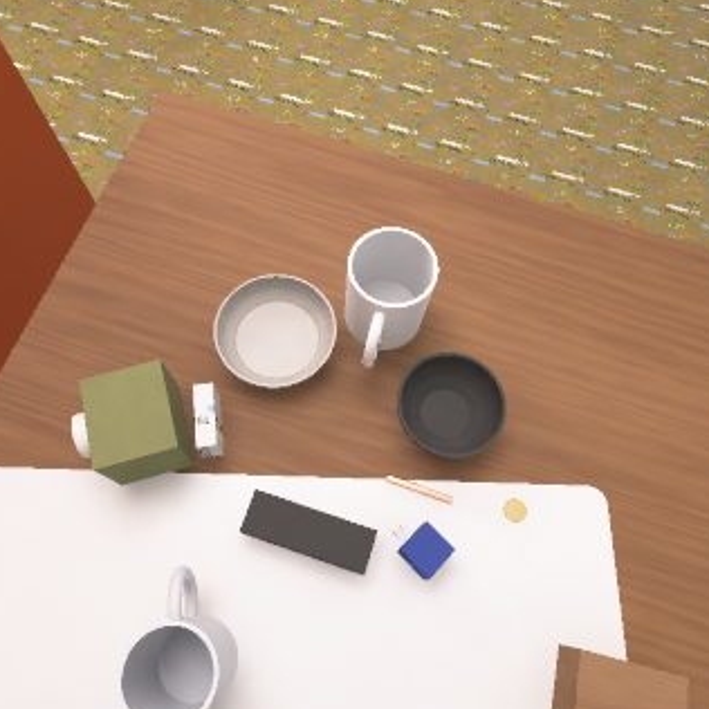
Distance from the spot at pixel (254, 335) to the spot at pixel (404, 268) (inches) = 6.1
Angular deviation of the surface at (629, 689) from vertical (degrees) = 90
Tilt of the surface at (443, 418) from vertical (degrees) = 90
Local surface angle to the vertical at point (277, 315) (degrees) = 90
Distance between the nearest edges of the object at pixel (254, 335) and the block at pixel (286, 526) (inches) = 3.5
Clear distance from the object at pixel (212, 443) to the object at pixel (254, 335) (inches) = 0.8
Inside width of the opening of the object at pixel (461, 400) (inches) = 3.5
